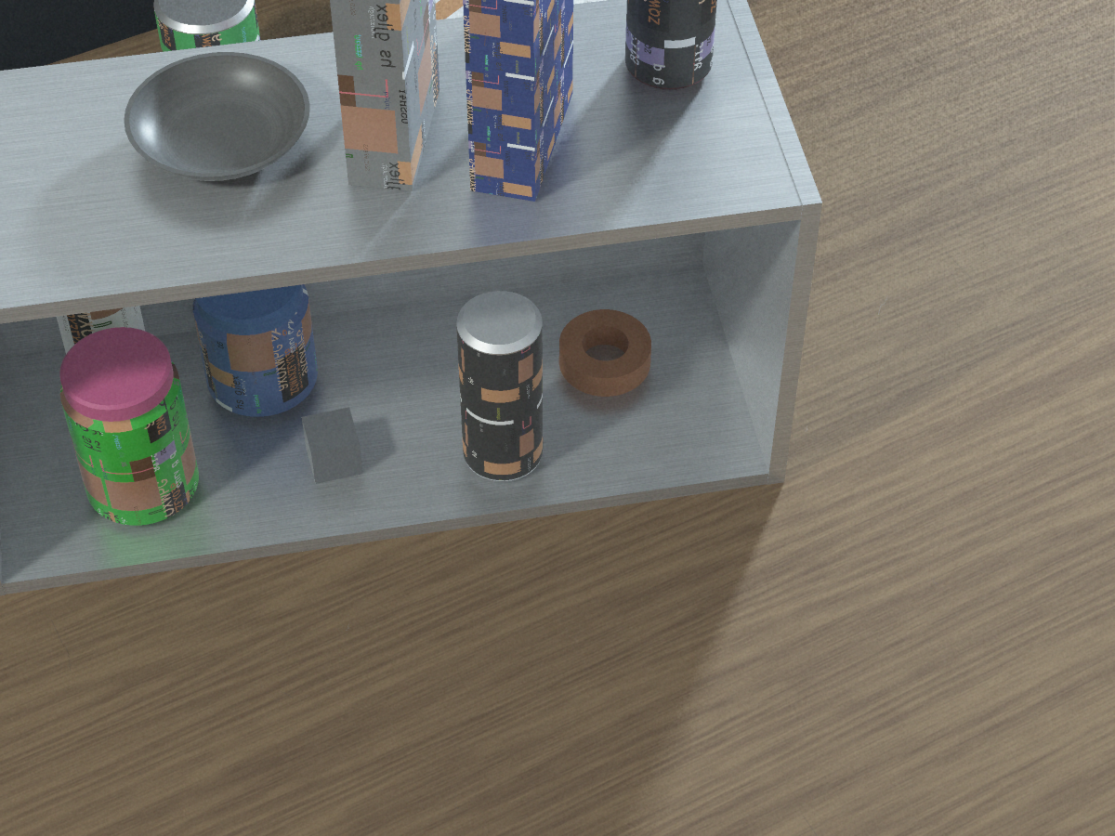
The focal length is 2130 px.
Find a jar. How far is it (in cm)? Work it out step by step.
Pixel: (257, 349)
Opposite edges: (203, 360), (314, 346)
Size in pixels = √((314 - 203)² + (360 - 346)²) = 112 px
Actual size ≈ 7.4 cm
Depth = focal length × actual size / size in pixels = 2130 × 7.4 / 112 = 140.7 cm
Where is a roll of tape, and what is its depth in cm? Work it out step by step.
Pixel: (605, 372)
Opposite edges: (559, 352), (650, 352)
Size in pixels = 650 - 559 = 91 px
Actual size ≈ 6.2 cm
Depth = focal length × actual size / size in pixels = 2130 × 6.2 / 91 = 145.1 cm
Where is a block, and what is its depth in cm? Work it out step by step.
Pixel: (332, 445)
Opposite edges: (325, 412), (339, 479)
Size in pixels = √((339 - 325)² + (479 - 412)²) = 68 px
Actual size ≈ 4.5 cm
Depth = focal length × actual size / size in pixels = 2130 × 4.5 / 68 = 141.0 cm
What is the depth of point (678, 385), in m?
1.46
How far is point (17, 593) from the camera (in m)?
1.36
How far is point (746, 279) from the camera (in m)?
1.39
